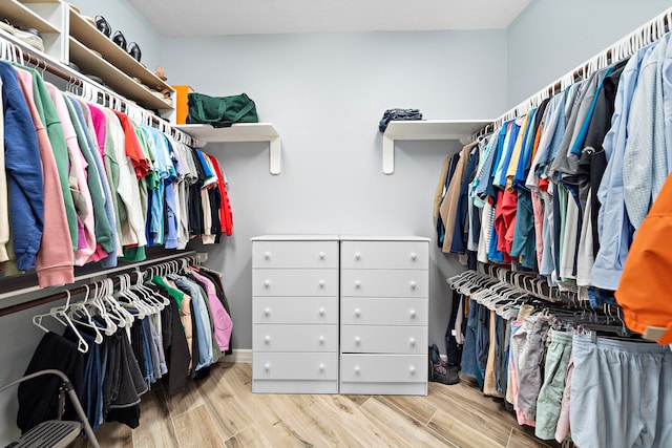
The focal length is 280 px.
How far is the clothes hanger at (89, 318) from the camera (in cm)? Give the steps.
Edges: (76, 302), (98, 344)
True size ≈ 22.4 cm
Size in the image = √((98 - 76)² + (344 - 302)²) = 47 px
Distance = focal length × true size / size in the image = 280 × 22.4 / 47 = 133.4 cm
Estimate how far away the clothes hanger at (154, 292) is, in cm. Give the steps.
Edges: (135, 271), (169, 305)
True size ≈ 27.9 cm
Size in the image = √((169 - 135)² + (305 - 271)²) = 48 px
Distance = focal length × true size / size in the image = 280 × 27.9 / 48 = 162.8 cm
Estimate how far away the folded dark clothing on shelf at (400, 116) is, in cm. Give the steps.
Edges: (378, 129), (422, 114)
True size ≈ 34.6 cm
Size in the image = √((422 - 378)² + (129 - 114)²) = 46 px
Distance = focal length × true size / size in the image = 280 × 34.6 / 46 = 210.6 cm
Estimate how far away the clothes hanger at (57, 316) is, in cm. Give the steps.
Edges: (50, 308), (86, 352)
True size ≈ 25.2 cm
Size in the image = √((86 - 50)² + (352 - 308)²) = 57 px
Distance = focal length × true size / size in the image = 280 × 25.2 / 57 = 123.8 cm
